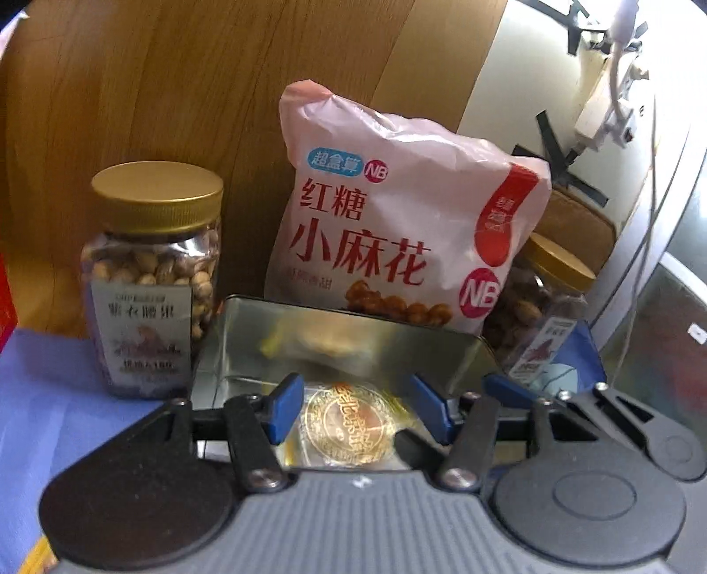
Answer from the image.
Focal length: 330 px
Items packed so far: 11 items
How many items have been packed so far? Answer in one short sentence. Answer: So far, 11 items have been packed.
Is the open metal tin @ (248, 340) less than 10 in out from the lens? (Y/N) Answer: Y
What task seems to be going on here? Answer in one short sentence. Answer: The gripper seems to be picking up or placing a wrapped item in an open metal container.
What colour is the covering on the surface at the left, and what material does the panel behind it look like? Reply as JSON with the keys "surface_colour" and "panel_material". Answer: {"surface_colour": "blue", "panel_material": "wood"}
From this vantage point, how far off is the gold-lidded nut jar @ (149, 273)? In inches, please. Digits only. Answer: 6.2
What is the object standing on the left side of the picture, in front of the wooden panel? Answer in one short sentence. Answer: It is a clear jar of nuts with a gold lid.
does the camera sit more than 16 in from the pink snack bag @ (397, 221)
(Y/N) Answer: N
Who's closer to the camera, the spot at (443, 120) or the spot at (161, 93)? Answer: spot at (161, 93)
